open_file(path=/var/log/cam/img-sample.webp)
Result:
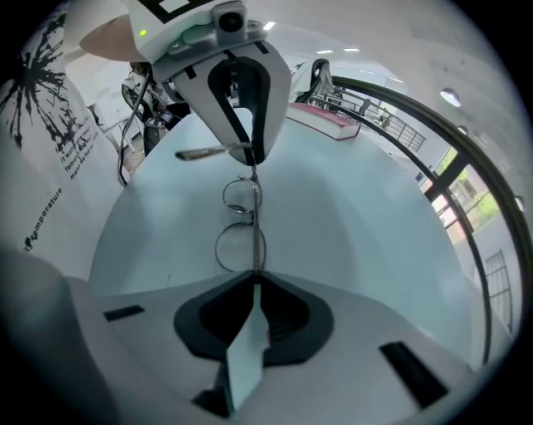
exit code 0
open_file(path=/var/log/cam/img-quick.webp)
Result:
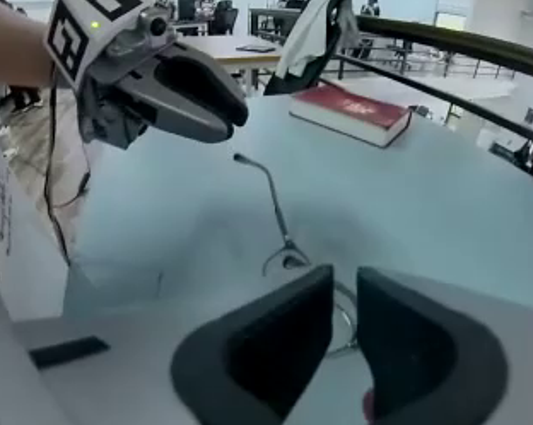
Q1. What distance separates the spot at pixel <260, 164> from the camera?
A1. Roughly 46.4 centimetres

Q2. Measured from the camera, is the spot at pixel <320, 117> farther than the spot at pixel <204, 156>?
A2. Yes

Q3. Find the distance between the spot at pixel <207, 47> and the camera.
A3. Roughly 140.4 centimetres

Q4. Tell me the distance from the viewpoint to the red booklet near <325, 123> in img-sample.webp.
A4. Roughly 32.4 centimetres

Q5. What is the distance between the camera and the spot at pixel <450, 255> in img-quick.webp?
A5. Roughly 28.8 centimetres

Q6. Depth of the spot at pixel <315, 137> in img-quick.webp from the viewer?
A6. Roughly 53.3 centimetres

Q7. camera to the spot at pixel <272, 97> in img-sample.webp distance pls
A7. Roughly 8.8 centimetres

